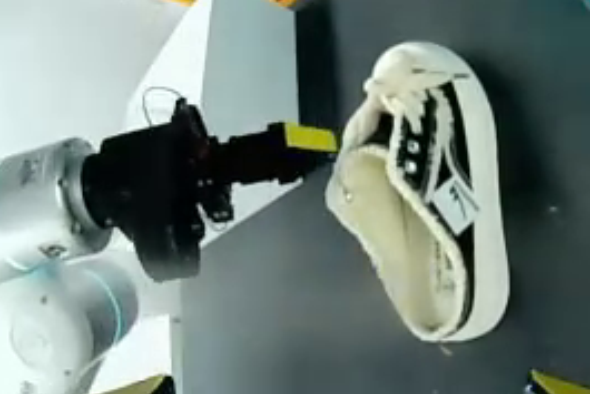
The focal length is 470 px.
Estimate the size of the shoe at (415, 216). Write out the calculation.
True size ≈ 22.7 cm
Edge pixels: (400, 46), (427, 338)
Apparent size = √((427 − 400)² + (338 − 46)²) = 293 px
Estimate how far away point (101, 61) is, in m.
1.67
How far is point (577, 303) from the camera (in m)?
0.29
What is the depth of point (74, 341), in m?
0.34
